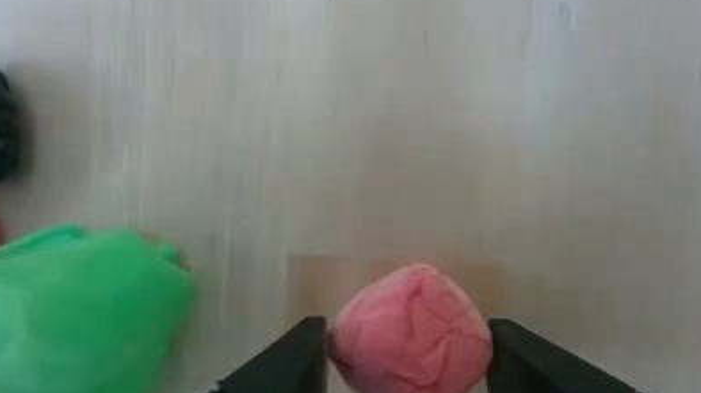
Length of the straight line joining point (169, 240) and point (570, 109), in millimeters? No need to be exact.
approximately 86 millimeters
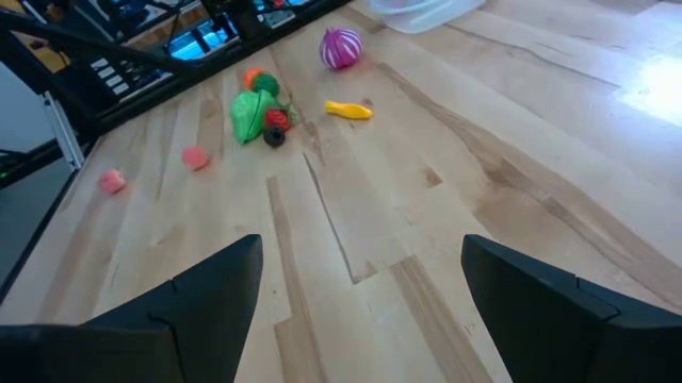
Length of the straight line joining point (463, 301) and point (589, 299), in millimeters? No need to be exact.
approximately 126 millimeters
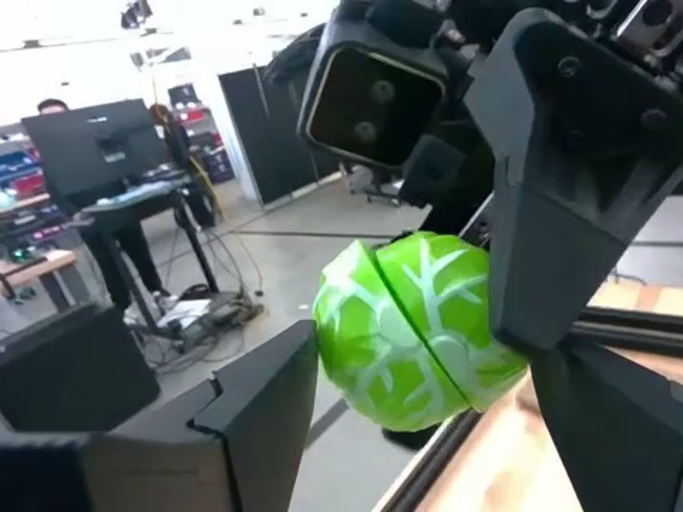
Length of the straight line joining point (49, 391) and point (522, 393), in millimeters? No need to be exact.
approximately 2278 millimeters
